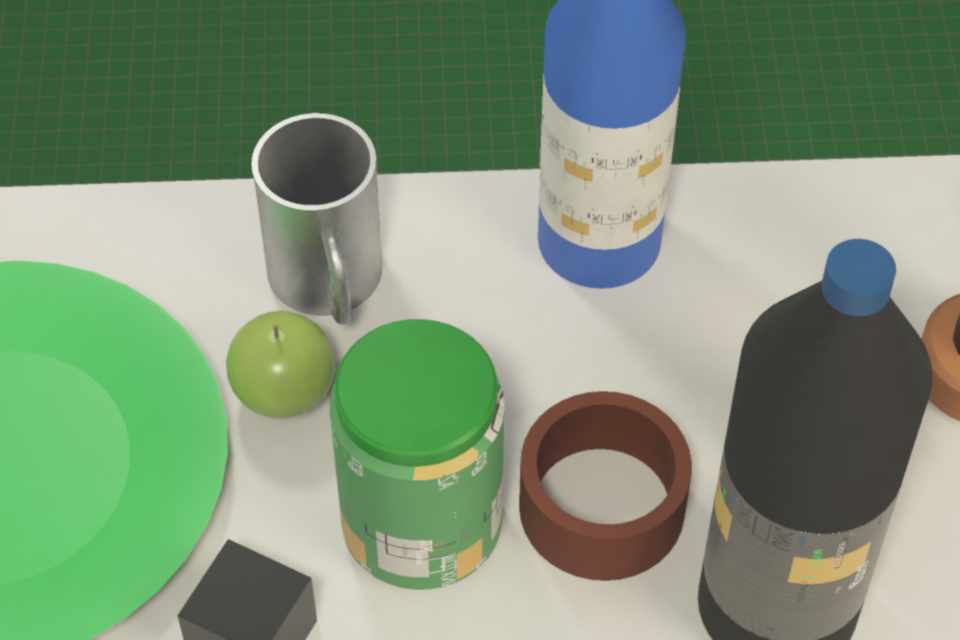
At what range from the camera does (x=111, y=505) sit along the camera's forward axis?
3.957 ft

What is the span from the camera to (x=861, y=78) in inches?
86.94

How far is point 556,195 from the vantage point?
1.24m

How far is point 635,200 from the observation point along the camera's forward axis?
1.23 metres

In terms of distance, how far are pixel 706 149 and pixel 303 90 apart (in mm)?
415

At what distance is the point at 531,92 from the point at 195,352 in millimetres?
1004

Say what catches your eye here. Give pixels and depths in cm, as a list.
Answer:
- jar (418,453): 106.4 cm
- bottle (814,455): 96.8 cm

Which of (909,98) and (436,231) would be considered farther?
(909,98)

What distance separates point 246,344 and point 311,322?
0.04 m

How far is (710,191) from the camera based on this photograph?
133.9 cm

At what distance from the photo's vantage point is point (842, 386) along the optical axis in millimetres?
946

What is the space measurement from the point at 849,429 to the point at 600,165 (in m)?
0.29

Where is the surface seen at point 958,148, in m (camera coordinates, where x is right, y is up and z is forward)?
(0.480, 0.172, 2.156)

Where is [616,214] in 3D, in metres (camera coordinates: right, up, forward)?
(0.079, 0.061, 1.237)

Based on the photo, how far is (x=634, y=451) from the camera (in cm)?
122.4

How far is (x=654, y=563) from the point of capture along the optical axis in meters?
1.19

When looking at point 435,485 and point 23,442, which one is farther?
point 23,442

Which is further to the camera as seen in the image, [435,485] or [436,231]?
[436,231]
